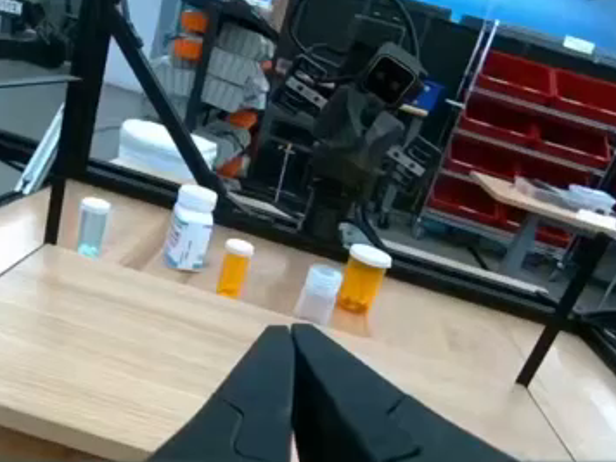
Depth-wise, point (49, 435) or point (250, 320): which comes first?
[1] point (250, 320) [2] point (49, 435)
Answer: [2] point (49, 435)
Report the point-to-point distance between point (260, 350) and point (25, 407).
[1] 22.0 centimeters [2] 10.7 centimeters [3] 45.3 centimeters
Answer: [1] 22.0 centimeters
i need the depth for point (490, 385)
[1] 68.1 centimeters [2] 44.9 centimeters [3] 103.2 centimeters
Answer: [2] 44.9 centimeters
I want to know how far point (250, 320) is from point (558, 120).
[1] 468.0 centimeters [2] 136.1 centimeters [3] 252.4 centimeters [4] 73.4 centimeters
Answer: [1] 468.0 centimeters
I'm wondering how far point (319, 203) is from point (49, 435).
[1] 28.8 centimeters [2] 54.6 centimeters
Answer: [2] 54.6 centimeters
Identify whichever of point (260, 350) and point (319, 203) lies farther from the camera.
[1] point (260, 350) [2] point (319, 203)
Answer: [2] point (319, 203)
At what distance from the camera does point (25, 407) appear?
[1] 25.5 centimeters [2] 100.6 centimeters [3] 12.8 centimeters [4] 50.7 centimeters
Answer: [1] 25.5 centimeters
